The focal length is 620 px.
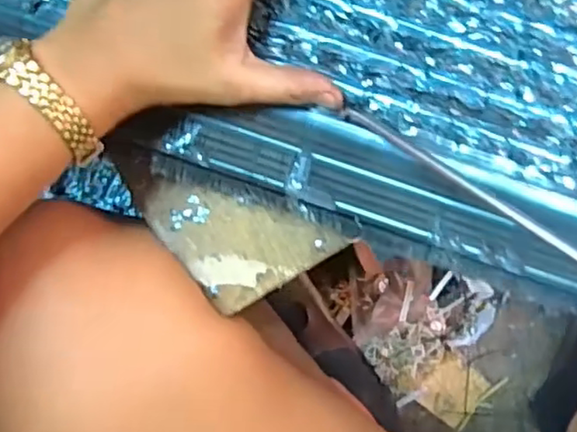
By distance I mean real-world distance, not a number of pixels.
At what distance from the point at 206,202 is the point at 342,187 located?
8.6 cm

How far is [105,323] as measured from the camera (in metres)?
0.34

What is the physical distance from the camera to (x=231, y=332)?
37.6 centimetres

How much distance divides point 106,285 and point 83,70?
0.12 metres

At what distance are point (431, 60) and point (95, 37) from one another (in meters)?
0.16

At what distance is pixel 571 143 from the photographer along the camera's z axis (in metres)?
0.31

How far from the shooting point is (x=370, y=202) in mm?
330

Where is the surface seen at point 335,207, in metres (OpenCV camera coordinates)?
(0.026, -0.007, 0.334)

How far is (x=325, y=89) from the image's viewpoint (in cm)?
30.1

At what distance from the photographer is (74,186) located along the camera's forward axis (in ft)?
2.24

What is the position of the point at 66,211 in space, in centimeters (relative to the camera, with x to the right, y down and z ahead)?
(-11.7, -0.6, 35.4)

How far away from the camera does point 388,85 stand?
31.4cm

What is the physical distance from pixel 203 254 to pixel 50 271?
82 mm

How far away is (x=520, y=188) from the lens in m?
0.32

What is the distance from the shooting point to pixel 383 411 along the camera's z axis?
67.1cm

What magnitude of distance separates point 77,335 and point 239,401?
9.5 centimetres

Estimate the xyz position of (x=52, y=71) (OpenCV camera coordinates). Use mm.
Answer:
(-100, -64, 274)

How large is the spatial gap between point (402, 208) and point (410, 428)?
456 millimetres
